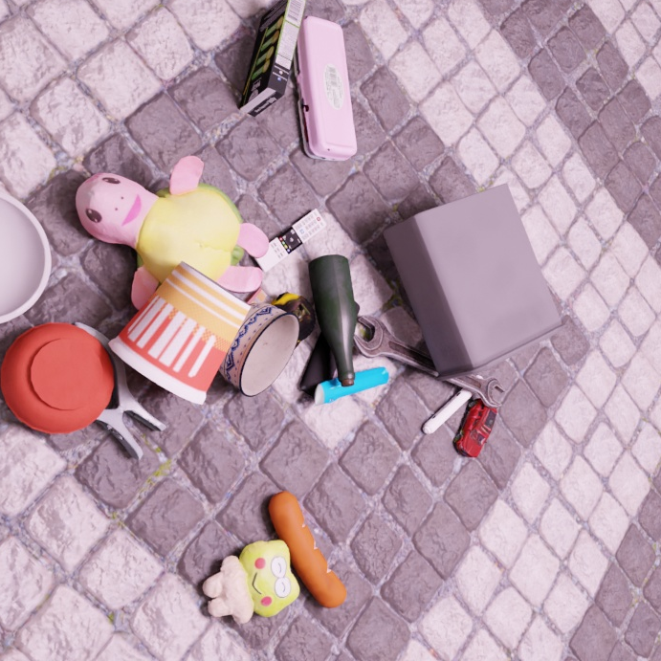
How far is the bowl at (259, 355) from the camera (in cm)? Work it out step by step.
Opposite edges: (282, 309), (240, 392)
Physical size across the view ≈ 11.4 cm
Size in pixels = √((282 − 240)² + (392 − 309)²) = 93 px
Focal length ≈ 880 px
Distance from the camera = focal length × physical size / size in pixels = 880 × 11.4 / 93 = 107.9 cm
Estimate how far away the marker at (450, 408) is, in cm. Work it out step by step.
Opposite edges: (423, 434), (469, 390)
Physical size across the view ≈ 9.2 cm
Size in pixels = √((469 − 423)² + (434 − 390)²) = 64 px
Distance from the camera = focal length × physical size / size in pixels = 880 × 9.2 / 64 = 126.5 cm
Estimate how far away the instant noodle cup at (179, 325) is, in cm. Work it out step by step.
Opposite edges: (214, 281), (148, 380)
Physical size across the view ≈ 13.4 cm
Size in pixels = √((214 − 148)² + (380 − 281)²) = 119 px
Distance from the camera = focal length × physical size / size in pixels = 880 × 13.4 / 119 = 99.1 cm
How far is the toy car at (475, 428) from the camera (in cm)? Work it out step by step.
Opposite edges: (486, 404), (463, 456)
Physical size across the view ≈ 8.2 cm
Size in pixels = √((486 − 463)² + (456 − 404)²) = 57 px
Distance from the camera = focal length × physical size / size in pixels = 880 × 8.2 / 57 = 126.6 cm
